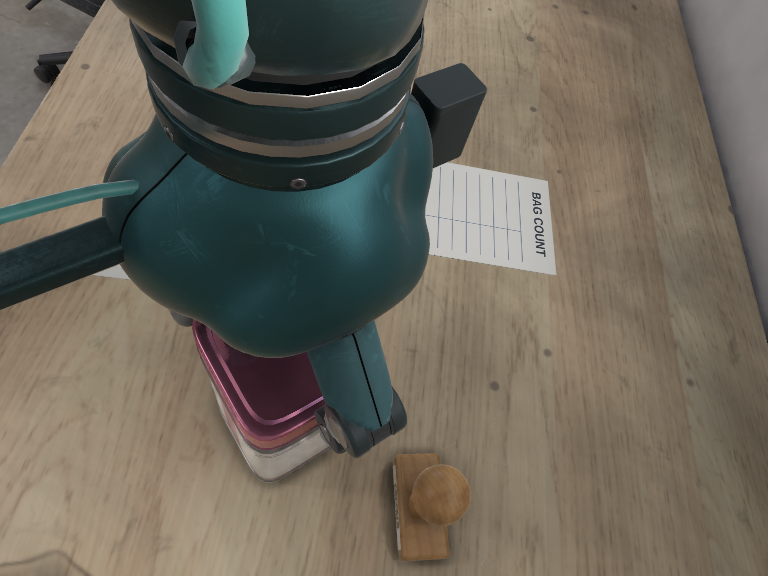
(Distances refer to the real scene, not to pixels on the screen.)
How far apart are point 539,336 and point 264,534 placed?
24.7 cm

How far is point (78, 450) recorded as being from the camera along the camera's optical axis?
32.7 centimetres

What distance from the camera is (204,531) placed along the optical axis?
0.319m

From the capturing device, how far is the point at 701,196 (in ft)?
1.749

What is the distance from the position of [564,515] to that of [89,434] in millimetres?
314

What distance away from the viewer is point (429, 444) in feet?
1.204

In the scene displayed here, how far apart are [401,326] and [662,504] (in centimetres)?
22.3

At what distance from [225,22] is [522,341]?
387 mm

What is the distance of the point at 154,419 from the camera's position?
34.4 centimetres

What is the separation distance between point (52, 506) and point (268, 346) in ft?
0.846

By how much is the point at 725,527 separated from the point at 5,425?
0.485 metres

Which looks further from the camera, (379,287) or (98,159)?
(98,159)

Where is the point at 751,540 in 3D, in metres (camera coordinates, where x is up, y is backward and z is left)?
(-0.178, -0.375, -0.259)

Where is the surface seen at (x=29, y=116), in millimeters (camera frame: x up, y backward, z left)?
(492, -1523, 1017)

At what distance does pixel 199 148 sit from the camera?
0.359ft

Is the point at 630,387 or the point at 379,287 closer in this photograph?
the point at 379,287

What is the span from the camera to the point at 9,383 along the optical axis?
13.34 inches

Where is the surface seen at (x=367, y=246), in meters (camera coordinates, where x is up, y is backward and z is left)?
(0.010, -0.132, 0.004)

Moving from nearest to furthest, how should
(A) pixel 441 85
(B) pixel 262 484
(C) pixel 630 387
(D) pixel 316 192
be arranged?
1. (D) pixel 316 192
2. (A) pixel 441 85
3. (B) pixel 262 484
4. (C) pixel 630 387

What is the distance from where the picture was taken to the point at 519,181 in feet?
1.636

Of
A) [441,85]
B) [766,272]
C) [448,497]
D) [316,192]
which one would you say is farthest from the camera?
[766,272]

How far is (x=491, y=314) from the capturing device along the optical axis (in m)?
0.425

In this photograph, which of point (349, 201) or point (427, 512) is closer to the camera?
point (349, 201)
